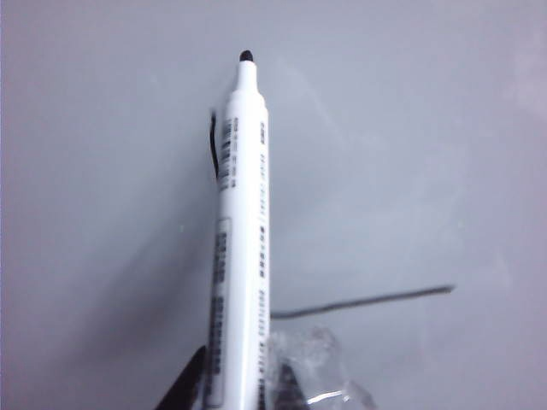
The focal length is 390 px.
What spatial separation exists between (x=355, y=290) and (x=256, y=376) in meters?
0.11

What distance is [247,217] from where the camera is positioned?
100 mm

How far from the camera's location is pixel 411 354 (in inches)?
7.47

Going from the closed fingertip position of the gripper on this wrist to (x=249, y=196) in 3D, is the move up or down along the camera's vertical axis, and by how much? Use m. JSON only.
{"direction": "up", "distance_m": 0.039}

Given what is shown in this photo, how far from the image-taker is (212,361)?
86 millimetres

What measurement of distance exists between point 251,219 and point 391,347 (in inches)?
5.01

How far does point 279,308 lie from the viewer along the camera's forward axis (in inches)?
7.62

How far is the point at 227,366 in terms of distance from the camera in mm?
84

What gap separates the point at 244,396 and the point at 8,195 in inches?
7.26

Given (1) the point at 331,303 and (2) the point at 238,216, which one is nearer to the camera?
(2) the point at 238,216

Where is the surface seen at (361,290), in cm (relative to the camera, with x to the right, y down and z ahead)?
(3.9, 4.1, 18.4)

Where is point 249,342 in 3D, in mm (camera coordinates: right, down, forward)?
(-6, 31, 88)

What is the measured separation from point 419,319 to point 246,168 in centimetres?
12.6

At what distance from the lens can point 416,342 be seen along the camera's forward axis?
18.7 centimetres

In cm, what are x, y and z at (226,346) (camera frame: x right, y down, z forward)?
(-1.2, 3.2, 8.7)

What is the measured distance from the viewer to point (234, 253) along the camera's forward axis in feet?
0.32

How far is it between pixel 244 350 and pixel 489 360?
14.8 cm

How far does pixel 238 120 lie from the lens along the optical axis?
0.360 feet

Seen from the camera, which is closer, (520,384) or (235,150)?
(235,150)

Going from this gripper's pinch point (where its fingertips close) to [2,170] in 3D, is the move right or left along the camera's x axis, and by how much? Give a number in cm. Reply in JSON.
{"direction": "left", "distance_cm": 13.0}

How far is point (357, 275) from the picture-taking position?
7.16 inches

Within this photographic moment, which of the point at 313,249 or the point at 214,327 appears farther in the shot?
the point at 313,249

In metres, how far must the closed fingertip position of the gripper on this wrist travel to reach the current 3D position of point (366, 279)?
0.10

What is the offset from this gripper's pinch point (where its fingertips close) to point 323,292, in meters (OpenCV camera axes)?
(0.031, 0.006, 0.091)
